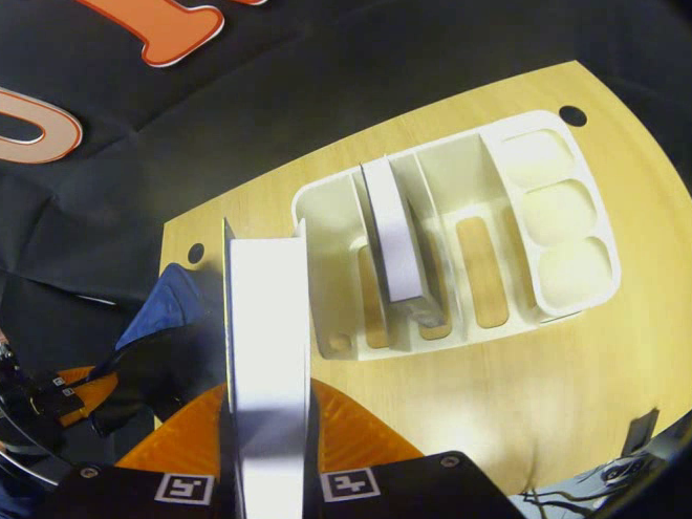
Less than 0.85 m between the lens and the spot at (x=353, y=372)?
Yes.
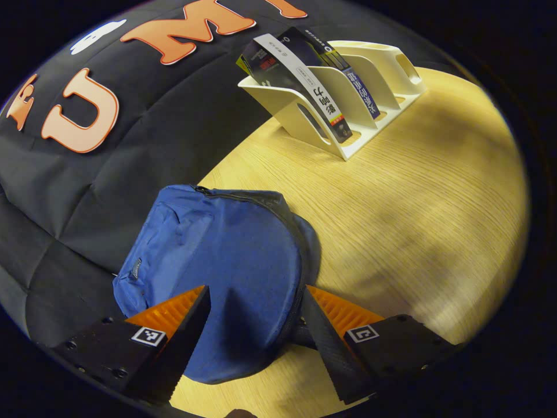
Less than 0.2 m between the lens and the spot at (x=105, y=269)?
No.
